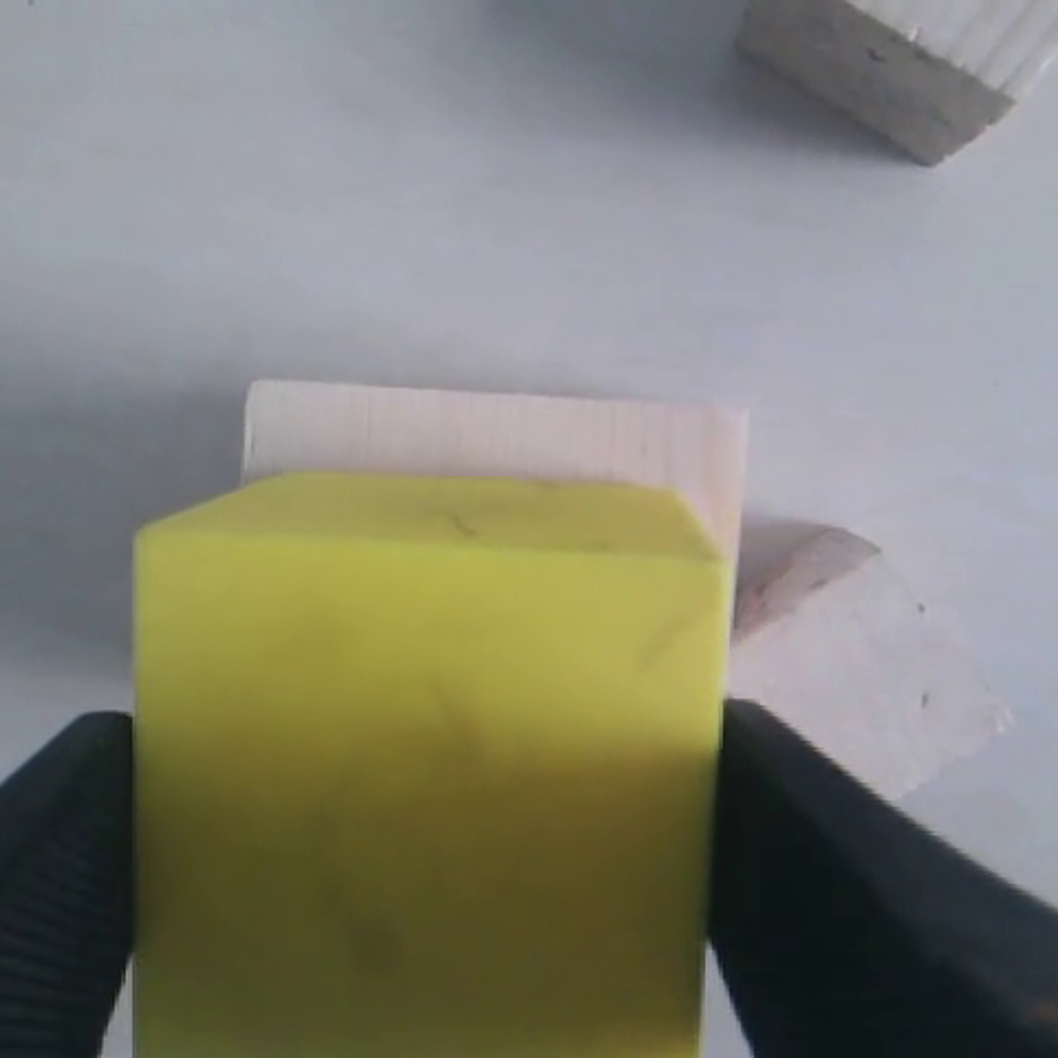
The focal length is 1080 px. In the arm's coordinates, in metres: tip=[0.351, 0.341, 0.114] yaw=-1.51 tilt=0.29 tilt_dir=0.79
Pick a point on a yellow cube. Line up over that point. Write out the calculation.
Yellow cube: at (430, 717)
Where the gripper would land: (514, 555)
Offset right in the picture ≈ 0.004 m
Offset up in the picture ≈ 0.015 m (measured parallel to the ground, though from here the point appears below the landing spot)
Picture right, in the arm's axes = (cos(yaw), sin(yaw)) = (cos(-1.51), sin(-1.51)) = (0.061, -0.998)
Picture up, in the arm's axes = (-sin(yaw), cos(yaw)) = (0.998, 0.061)
Move = offset right × picture right + offset up × picture up = 0.004 × (0.061, -0.998) + 0.015 × (0.998, 0.061) = (0.015, -0.003) m
New position = tip + move = (0.351, 0.341) + (0.015, -0.003) = (0.366, 0.338) m
Length of the move = √(0.015² + (-0.003)²) = 0.015 m
Lined up before moving (within 0.02 m)? 0.015 < 0.02, so yes
